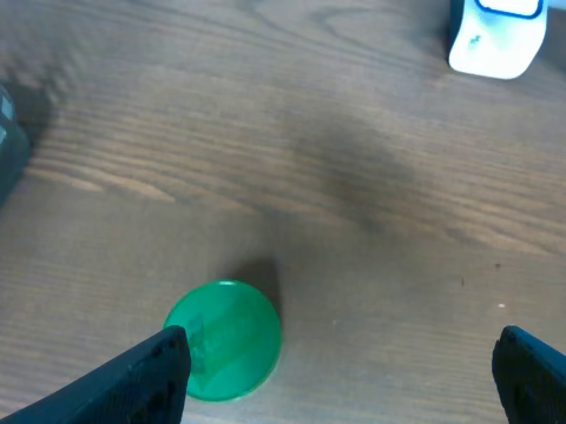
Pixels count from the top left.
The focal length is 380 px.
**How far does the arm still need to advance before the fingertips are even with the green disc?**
9.4 cm

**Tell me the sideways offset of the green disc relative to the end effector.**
Left: 6.2 cm

